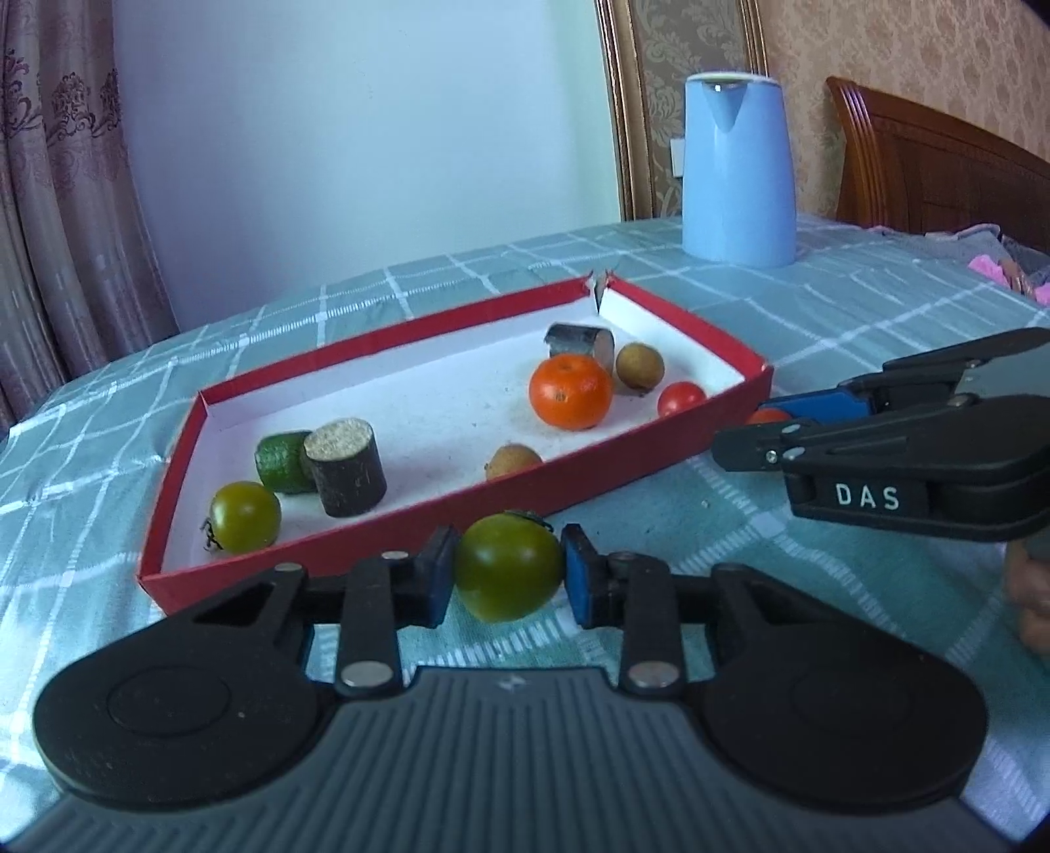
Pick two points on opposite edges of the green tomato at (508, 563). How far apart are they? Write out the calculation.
Actual size ≈ 3.3 cm
Edge pixels: (502, 512), (515, 621)
Apparent size = √((515 - 502)² + (621 - 512)²) = 110 px
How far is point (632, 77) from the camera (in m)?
0.841
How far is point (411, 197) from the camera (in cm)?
105.7
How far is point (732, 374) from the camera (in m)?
0.262
